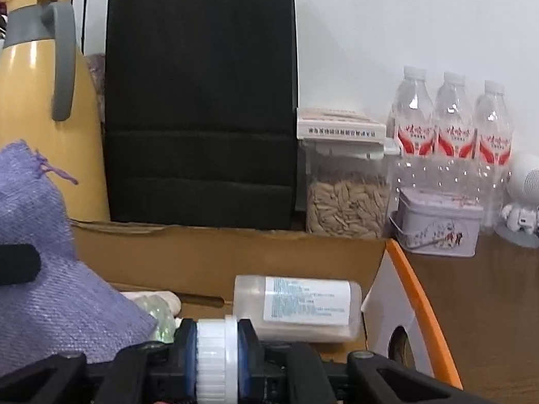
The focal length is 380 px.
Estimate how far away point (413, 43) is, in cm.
44.4
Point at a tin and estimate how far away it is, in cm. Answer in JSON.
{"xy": [435, 226], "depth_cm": 40.1}
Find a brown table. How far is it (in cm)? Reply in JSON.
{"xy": [523, 329], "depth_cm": 26.1}
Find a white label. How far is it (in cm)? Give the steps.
Pixel: (297, 302)
Edge pixels: (306, 323), (308, 279)
Span in the image = √((308 − 306)² + (323 − 279)²) = 44 px
True span ≈ 2.8 cm
Depth = focal length × true span ÷ span in the image = 380 × 2.8 ÷ 44 = 24.2 cm
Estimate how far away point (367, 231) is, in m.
0.434
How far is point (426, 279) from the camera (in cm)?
36.0
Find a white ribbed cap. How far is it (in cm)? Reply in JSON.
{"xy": [214, 362], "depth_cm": 10.5}
